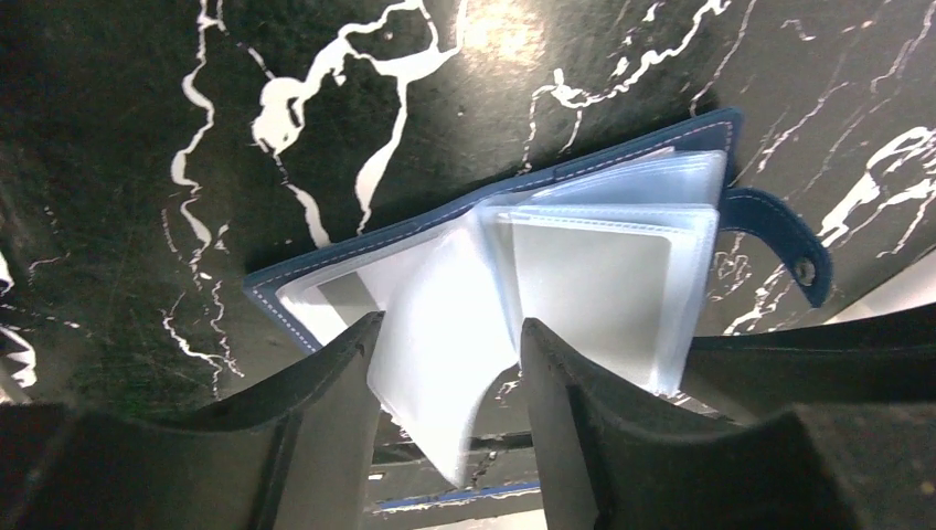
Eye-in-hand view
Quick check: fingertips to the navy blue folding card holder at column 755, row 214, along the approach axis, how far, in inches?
1.6in or so.
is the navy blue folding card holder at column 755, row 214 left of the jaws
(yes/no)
No
